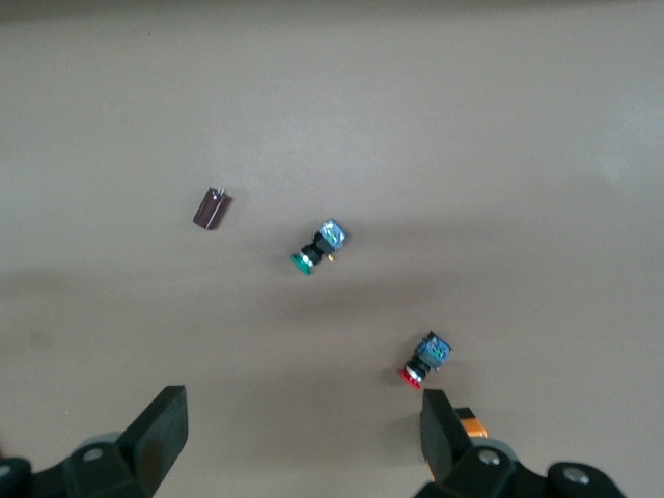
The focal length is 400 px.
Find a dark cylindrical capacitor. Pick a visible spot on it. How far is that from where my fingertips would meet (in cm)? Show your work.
Where the fingertips would meet: pixel (308, 396), depth: about 16.4 cm
Dark cylindrical capacitor: pixel (215, 202), depth: about 52.3 cm
Forward = object depth - fingertip depth = 52.3 - 16.4 = 35.9 cm
Right of the fingertips: about -14.5 cm
Down from the fingertips: about -12.2 cm
Straight-line distance = sqrt(forward^2 + right^2 + down^2) = sqrt(35.9^2 + (-14.5)^2 + (-12.2)^2) = 40.6 cm
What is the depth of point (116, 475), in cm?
10.1
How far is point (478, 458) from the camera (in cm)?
10.4
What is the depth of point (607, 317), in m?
0.59
